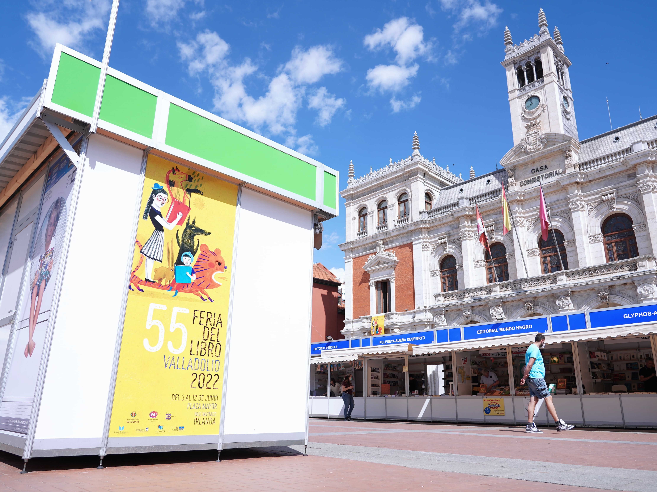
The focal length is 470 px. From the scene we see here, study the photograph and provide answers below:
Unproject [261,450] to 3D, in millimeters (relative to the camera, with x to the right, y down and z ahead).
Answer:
(-1147, 3538, 8229)

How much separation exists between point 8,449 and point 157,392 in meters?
1.89

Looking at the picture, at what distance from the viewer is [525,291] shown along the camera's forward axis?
24853 mm

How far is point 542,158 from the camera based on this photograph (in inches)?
1106

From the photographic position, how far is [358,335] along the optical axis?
1345 inches

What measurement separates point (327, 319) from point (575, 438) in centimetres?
2921

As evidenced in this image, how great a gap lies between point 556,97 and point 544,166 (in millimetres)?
4867

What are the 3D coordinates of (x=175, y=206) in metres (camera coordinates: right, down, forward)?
(-2.32, -0.60, 7.29)

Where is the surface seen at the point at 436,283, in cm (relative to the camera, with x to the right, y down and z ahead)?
(721, 248, 3146)

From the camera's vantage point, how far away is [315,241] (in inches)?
390

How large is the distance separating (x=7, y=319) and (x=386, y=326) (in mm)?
26630

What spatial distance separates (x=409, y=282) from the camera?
107 feet

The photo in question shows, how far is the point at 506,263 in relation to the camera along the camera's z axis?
28.6 m

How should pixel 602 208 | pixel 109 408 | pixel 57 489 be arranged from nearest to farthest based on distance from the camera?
pixel 57 489 → pixel 109 408 → pixel 602 208

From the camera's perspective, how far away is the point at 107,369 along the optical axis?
617cm

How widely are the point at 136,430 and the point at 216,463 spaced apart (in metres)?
1.18

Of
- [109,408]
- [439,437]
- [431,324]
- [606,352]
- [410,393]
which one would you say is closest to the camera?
[109,408]

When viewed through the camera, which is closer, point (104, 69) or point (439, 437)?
point (104, 69)

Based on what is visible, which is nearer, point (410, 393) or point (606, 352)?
point (606, 352)

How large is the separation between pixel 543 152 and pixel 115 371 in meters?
27.5

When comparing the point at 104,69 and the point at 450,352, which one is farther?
the point at 450,352

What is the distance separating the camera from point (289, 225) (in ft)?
28.4

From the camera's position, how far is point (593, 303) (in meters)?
22.5
